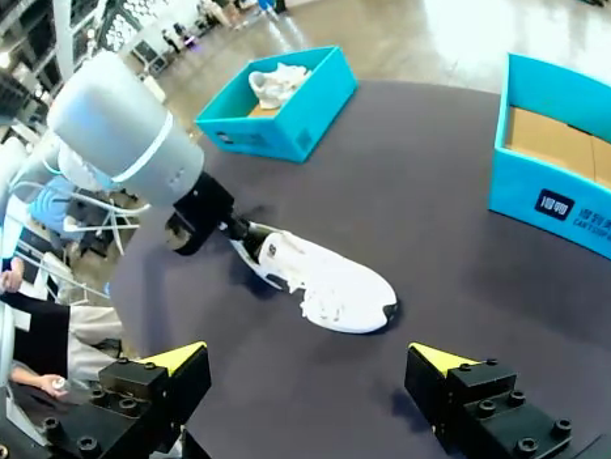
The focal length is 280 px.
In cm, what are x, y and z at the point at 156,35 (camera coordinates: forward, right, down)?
(535.3, -407.9, -542.1)

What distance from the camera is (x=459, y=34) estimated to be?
1920mm

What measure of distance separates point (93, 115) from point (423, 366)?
0.961 ft

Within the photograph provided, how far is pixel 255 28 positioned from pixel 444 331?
6.21 metres

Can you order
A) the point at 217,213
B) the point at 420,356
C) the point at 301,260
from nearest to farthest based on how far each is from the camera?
the point at 420,356 < the point at 217,213 < the point at 301,260

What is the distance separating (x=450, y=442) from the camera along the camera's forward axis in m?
0.06

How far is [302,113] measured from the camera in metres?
0.58

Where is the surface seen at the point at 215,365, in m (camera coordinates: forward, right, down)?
(0.477, -0.181, 0.267)

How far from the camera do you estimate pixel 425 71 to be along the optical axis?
1813 millimetres

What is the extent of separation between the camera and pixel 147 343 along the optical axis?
0.60 m

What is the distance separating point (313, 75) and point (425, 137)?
0.28 metres

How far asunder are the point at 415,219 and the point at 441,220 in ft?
0.15

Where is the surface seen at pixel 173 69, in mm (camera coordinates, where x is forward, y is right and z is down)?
(5780, -3465, -4272)

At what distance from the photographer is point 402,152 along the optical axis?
518 mm

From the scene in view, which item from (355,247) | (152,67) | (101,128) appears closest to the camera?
(101,128)

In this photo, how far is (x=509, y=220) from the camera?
35.7cm

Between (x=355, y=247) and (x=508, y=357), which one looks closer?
(x=508, y=357)

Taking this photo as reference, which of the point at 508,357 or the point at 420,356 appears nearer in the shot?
the point at 420,356

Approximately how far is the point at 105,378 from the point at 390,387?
1.217ft

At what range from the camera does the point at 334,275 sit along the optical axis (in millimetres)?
374

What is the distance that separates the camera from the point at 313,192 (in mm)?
571

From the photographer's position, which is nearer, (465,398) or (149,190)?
(465,398)

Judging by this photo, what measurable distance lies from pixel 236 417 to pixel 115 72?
53.7 centimetres
